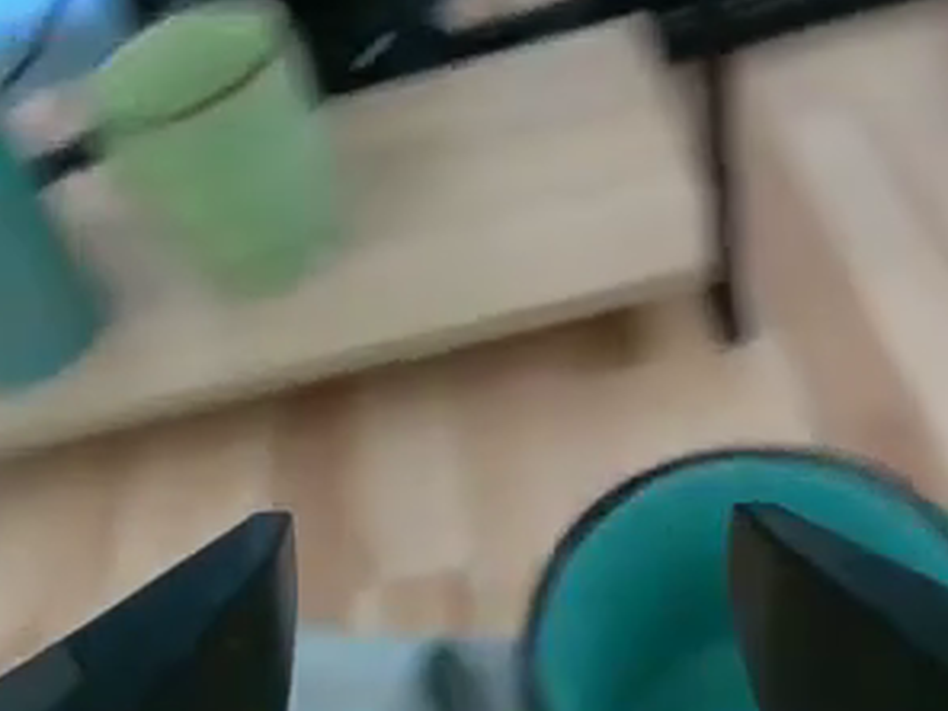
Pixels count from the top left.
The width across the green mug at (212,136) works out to 8.7 centimetres.
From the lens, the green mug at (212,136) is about 39.3 centimetres away.
